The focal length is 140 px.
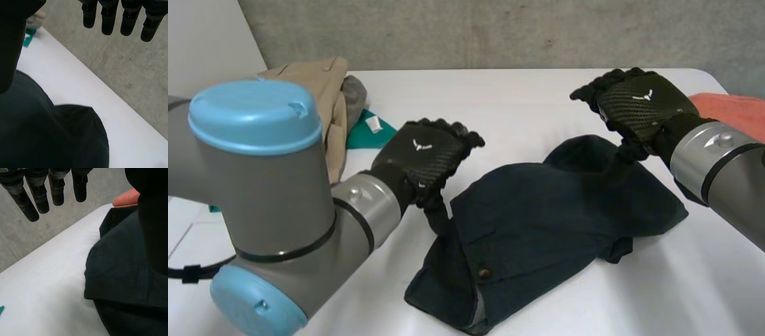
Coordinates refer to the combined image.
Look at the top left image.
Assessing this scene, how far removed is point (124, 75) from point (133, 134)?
28.5 cm

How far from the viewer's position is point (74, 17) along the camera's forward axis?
2.452 ft

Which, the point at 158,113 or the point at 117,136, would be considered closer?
the point at 117,136

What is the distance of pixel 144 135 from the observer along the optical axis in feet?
1.643

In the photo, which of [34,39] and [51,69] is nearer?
[51,69]

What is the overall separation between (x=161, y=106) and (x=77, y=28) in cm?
56.5

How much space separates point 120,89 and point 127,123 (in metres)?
0.204

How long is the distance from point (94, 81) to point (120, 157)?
1.185 ft

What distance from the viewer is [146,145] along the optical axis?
1.499ft

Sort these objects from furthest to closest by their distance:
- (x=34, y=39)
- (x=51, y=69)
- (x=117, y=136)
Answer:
(x=34, y=39) > (x=51, y=69) > (x=117, y=136)

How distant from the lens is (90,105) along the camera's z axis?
1.493 feet

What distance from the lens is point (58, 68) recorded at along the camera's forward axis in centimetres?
53.4

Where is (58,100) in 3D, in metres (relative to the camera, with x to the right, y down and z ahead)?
(-0.069, 0.046, 0.382)

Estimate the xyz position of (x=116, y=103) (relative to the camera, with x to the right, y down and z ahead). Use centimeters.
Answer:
(14.1, 8.4, 58.9)

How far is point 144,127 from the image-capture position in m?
0.556

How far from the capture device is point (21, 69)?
39.4 cm

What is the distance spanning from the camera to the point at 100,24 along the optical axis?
0.678 meters

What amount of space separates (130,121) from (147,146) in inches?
4.01

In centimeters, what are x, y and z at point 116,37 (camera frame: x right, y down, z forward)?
(15.4, -21.7, 64.7)

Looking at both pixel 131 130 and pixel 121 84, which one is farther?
pixel 121 84

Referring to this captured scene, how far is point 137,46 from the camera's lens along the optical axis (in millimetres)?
605

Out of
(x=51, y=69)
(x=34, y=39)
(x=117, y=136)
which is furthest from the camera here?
(x=34, y=39)

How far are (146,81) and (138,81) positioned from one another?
34 millimetres
